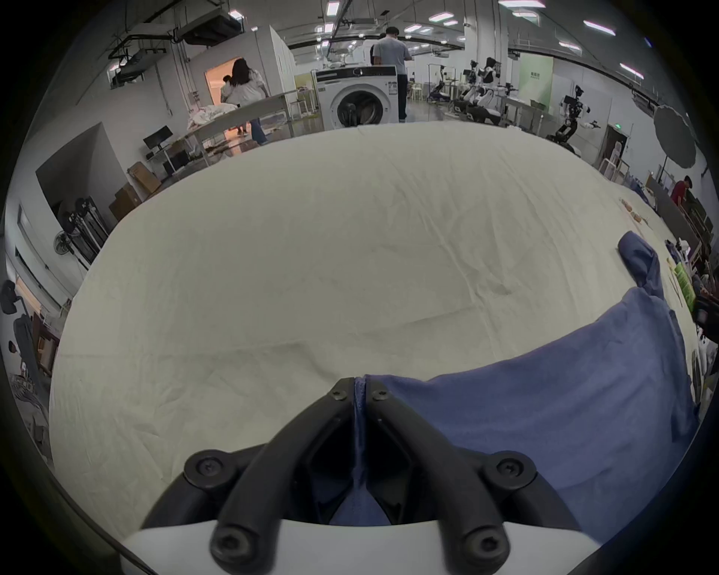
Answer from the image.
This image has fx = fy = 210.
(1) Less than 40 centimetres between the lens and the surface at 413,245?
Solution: Yes.
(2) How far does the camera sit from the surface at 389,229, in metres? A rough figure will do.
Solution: 0.21
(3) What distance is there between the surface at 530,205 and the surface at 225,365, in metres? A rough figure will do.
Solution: 0.41
